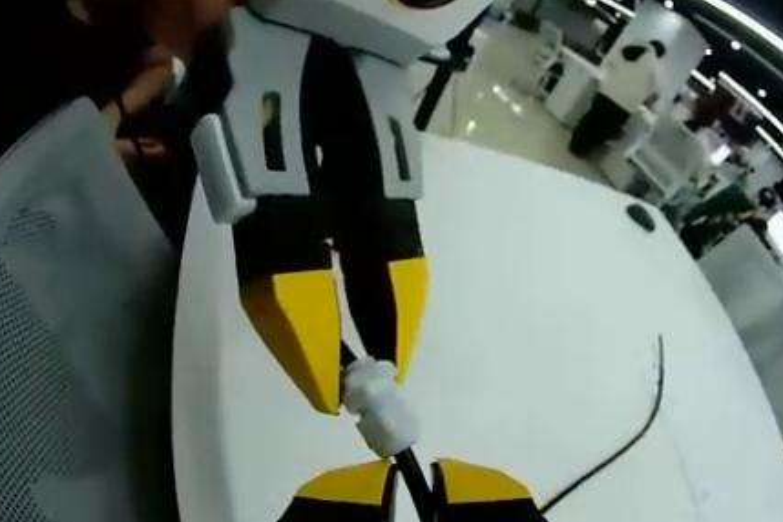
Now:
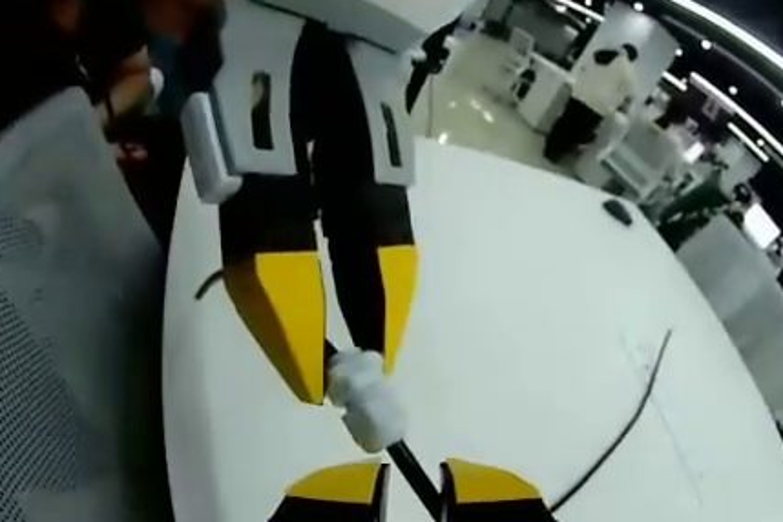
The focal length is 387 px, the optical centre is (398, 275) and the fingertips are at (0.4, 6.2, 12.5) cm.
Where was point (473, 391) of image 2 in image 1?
[483, 398]
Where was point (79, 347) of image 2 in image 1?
[91, 347]
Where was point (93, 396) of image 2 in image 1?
[105, 391]
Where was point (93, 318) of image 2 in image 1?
[105, 315]
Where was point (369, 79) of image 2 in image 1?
[376, 93]
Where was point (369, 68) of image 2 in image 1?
[376, 82]
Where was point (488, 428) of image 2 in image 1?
[496, 434]
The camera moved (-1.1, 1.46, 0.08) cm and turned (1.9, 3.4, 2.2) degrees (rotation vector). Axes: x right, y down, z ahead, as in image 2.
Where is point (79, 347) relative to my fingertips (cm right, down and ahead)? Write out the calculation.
Same point in image 1: (91, 347)
Lens distortion: too large to triangulate
Depth ≈ 19.5 cm
Right of the camera ≈ -22.0 cm
Down from the camera ≈ 5.0 cm
Offset = (right, down, depth) - fingertips = (-22.0, 5.0, 19.5) - (0.4, 6.2, 12.5) = (-22.4, -1.2, 7.0) cm
Is that point where the fingertips would close? no
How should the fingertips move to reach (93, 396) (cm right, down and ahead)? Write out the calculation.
Same point in image 1: (105, 391)
Lens distortion: too large to triangulate
Depth ≈ 19.4 cm
Right of the camera ≈ -20.9 cm
Down from the camera ≈ 8.3 cm
Offset = (right, down, depth) - fingertips = (-20.9, 8.3, 19.4) - (0.4, 6.2, 12.5) = (-21.3, 2.1, 6.9) cm
Is that point where the fingertips would close? no
